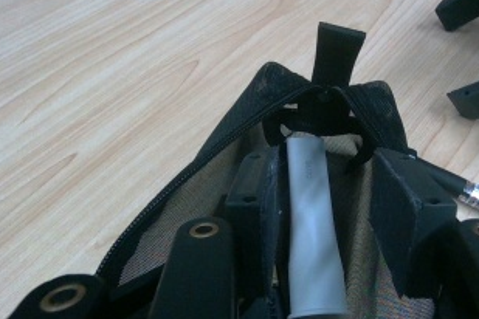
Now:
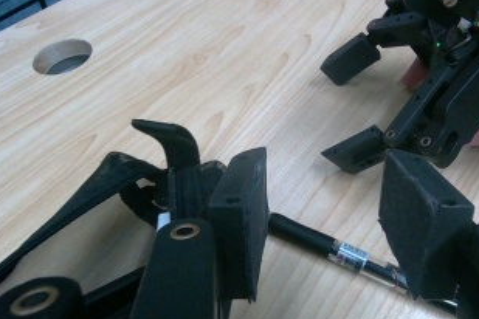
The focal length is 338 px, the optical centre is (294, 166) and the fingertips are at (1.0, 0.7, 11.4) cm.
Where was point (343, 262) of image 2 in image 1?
[475, 204]
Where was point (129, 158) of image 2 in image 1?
[286, 71]
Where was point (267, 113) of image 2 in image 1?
[376, 53]
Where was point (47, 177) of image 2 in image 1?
[154, 98]
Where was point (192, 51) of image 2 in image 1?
out of view
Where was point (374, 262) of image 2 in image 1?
out of view
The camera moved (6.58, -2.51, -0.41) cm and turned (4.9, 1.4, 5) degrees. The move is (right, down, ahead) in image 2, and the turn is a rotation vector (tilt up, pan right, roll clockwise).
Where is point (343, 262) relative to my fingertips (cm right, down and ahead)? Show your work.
Same point in image 1: (475, 204)
Lens distortion: small
Corrected for the turn = (475, 204) rotated by (-4.9, -1.4, -5) degrees = (470, 217)
Parallax in x = 470 − 343 = 127 px
Pixels from centre = 470 − 294 = 176 px
Depth = (focal length × move right − pixels from centre × move ahead) ÷ parallax = (338 × 6.58 − 176 × (-0.41)) ÷ 127 = (2224.04 − (-72.16)) ÷ 127 = 2296.2 ÷ 127 = 18.1 cm
Right of the camera = (x − centre x) × depth ÷ focal length = (343 − 294) × 18.1 ÷ 338 = 2.6 cm
Down from the camera = (y − centre y) × depth ÷ focal length = (262 − 166) × 18.1 ÷ 338 = 5.1 cm
Offset = (right, down, depth) − fingertips = (2.6, 5.1, 18.1) − (1.0, 0.7, 11.4) = (1.6, 4.4, 6.7) cm
Would closing now pinch that exact spot? no
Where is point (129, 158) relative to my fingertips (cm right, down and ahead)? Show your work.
Same point in image 1: (286, 71)
Lens distortion: small
Corrected for the turn = (286, 71) rotated by (-4.9, -1.4, -5) degrees = (271, 103)
Parallax in x = 271 − 129 = 142 px
Pixels from centre = 271 − 294 = -23 px
Depth = (focal length × move right − pixels from centre × move ahead) ÷ parallax = (338 × 6.58 − (-23) × (-0.41)) ÷ 142 = (2224.04 − 9.43) ÷ 142 = 2214.61 ÷ 142 = 15.6 cm
Right of the camera = (x − centre x) × depth ÷ focal length = (129 − 294) × 15.6 ÷ 338 = -7.6 cm
Down from the camera = (y − centre y) × depth ÷ focal length = (158 − 166) × 15.6 ÷ 338 = -0.4 cm
Offset = (right, down, depth) − fingertips = (-7.6, -0.4, 15.6) − (1.0, 0.7, 11.4) = (-8.6, -1.1, 4.2) cm
Would closing now pinch that exact spot? no
